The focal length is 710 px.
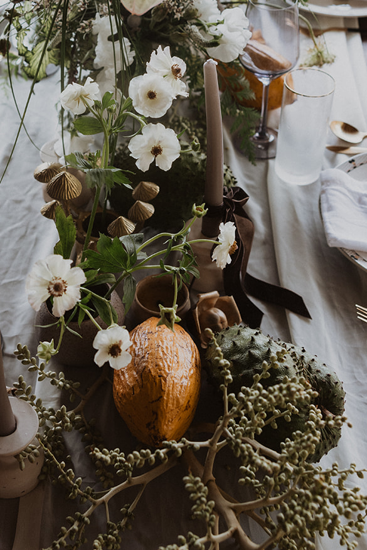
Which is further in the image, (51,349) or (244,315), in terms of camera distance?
(244,315)

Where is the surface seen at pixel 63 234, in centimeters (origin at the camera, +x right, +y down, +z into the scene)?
(-12, -4, 67)

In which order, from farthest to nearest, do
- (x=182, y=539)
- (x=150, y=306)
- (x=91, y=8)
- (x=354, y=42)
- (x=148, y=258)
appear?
(x=354, y=42), (x=91, y=8), (x=150, y=306), (x=148, y=258), (x=182, y=539)

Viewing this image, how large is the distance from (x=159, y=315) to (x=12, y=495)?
232 mm

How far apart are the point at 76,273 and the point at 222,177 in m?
0.26

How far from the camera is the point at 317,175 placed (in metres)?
1.11

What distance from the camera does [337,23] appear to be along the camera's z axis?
56.8 inches

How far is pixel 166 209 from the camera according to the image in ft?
3.12

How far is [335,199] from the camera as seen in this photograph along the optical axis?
101cm

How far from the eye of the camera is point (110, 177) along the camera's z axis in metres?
0.74

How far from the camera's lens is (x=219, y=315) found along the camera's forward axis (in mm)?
796

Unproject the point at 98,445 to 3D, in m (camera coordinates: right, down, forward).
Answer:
(-0.09, 0.17, 0.73)

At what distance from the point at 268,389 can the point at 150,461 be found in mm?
157

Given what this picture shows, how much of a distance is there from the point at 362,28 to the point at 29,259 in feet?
2.91

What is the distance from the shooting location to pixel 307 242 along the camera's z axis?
1.02m

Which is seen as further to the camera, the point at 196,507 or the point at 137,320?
the point at 137,320

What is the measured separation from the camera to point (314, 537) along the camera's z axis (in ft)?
1.96

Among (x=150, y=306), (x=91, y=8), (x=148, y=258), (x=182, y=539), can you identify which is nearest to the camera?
(x=182, y=539)

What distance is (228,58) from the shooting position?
0.95 metres

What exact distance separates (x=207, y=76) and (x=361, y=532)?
1.53 feet

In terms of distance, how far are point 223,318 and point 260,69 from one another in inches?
18.8

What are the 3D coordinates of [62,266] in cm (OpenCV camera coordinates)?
(-10, -1, 61)
